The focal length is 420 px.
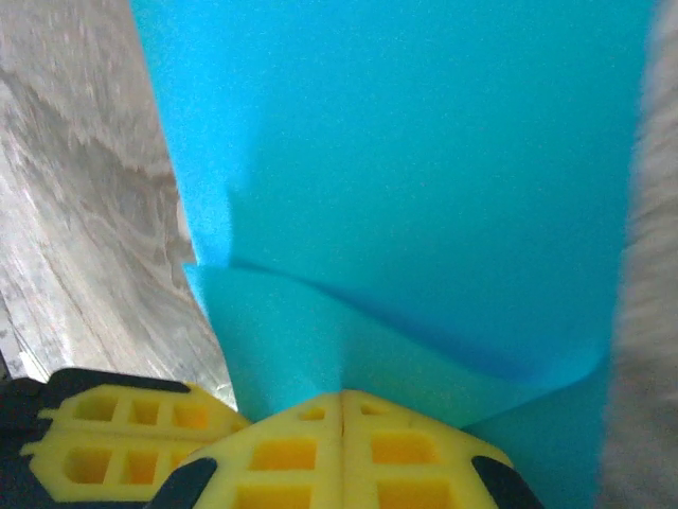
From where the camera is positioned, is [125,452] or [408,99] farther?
[125,452]

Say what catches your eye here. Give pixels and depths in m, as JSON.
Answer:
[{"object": "paper", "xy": [424, 180], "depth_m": 0.063}]

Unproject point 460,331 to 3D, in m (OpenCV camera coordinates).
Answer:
(0.019, 0.012, 0.067)

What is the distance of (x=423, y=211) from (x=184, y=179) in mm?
73

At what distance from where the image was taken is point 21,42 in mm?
168

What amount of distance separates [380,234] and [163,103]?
0.237ft

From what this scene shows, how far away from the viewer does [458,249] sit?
63mm

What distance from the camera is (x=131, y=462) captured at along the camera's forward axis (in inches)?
4.09

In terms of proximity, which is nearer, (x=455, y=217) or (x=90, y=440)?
(x=455, y=217)

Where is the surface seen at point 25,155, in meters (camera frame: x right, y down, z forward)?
(-0.170, -0.054, 0.222)

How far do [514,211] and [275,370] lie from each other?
0.078 m

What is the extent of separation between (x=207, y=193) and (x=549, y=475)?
0.093 m

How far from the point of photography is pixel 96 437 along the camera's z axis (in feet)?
0.343

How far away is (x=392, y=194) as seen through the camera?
67mm

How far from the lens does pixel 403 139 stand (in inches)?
2.49

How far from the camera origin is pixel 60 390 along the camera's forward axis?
0.116 m

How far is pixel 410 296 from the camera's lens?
7.1cm

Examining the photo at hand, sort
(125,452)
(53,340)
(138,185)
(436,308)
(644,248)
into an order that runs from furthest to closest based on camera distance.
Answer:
(53,340) > (138,185) > (125,452) > (436,308) > (644,248)
